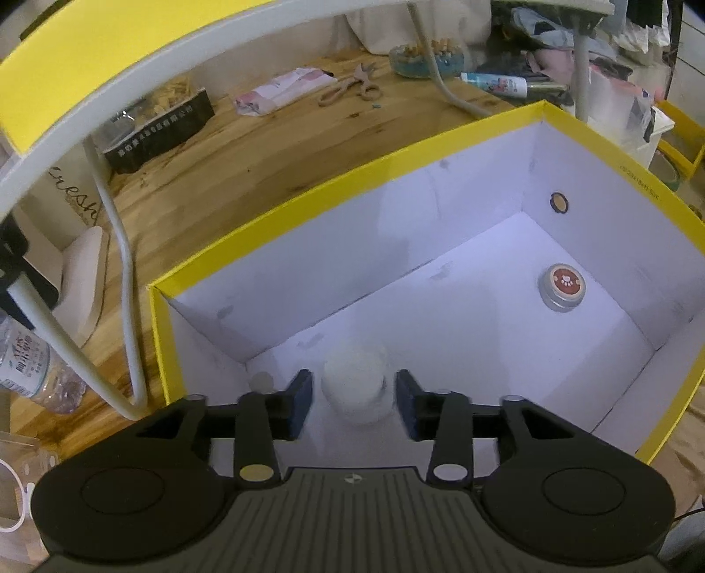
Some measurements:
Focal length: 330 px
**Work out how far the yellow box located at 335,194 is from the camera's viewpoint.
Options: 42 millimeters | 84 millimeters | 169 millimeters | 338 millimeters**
169 millimeters

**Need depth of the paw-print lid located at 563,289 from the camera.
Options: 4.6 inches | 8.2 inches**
8.2 inches

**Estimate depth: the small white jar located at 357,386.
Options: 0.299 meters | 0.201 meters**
0.201 meters

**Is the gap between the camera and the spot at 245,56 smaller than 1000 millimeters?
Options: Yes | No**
Yes

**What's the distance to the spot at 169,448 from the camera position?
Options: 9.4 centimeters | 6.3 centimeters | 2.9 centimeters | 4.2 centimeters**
6.3 centimeters

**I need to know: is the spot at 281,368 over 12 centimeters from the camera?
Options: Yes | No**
Yes

